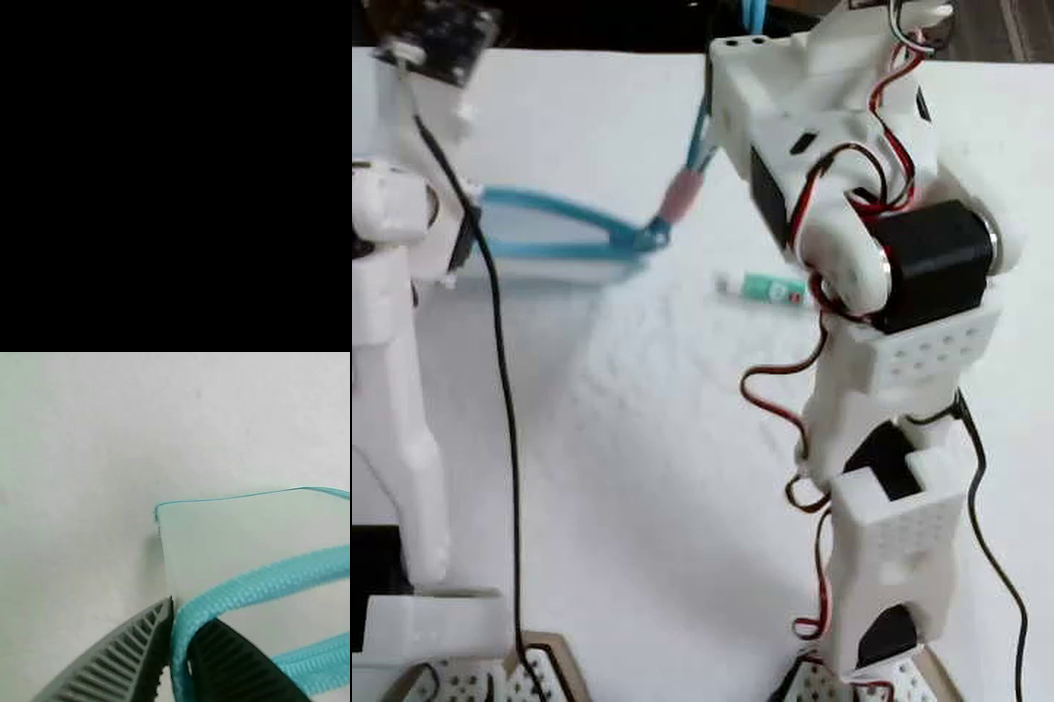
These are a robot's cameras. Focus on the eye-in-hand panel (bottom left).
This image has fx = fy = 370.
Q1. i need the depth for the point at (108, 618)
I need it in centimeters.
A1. 32.0

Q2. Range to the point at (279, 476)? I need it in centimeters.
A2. 30.5

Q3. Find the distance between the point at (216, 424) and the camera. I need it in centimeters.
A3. 32.1

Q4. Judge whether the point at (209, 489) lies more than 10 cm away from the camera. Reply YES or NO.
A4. YES.

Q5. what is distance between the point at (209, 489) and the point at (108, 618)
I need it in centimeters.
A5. 14.1

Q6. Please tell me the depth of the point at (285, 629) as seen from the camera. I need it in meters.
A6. 0.289

